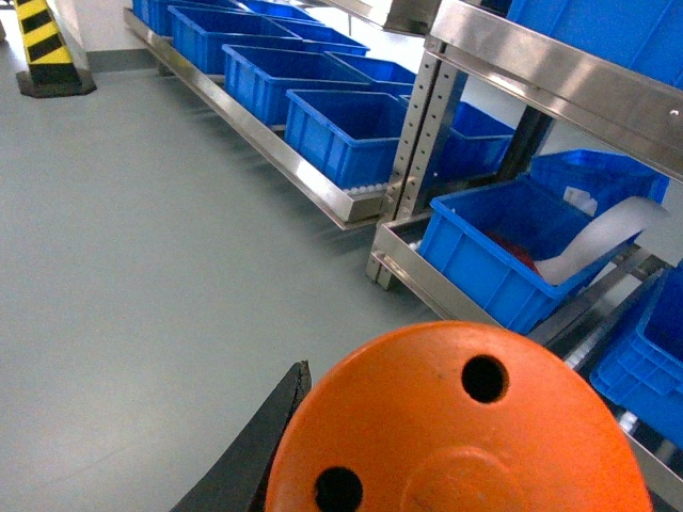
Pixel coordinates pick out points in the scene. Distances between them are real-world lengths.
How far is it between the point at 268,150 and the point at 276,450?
59.70 inches

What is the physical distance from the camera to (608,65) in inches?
25.51

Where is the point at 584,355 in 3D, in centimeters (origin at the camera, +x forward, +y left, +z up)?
(101.7, -56.2, -21.8)

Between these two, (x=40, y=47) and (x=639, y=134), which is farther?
(x=40, y=47)

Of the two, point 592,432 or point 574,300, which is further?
point 574,300

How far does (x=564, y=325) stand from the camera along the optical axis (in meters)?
1.053

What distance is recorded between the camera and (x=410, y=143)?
3.832ft

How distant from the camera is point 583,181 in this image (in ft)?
4.245

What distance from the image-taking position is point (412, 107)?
3.653 feet

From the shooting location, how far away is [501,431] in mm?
73

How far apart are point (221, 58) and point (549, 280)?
1553 mm

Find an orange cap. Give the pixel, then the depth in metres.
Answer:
(459, 428), 0.074 metres

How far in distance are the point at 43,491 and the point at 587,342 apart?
1310mm

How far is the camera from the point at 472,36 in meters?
0.803

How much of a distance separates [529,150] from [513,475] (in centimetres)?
176.1

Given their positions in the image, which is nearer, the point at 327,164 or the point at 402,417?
the point at 402,417

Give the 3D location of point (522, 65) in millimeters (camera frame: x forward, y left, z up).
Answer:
(747, -304, 353)

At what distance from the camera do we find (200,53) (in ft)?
5.846
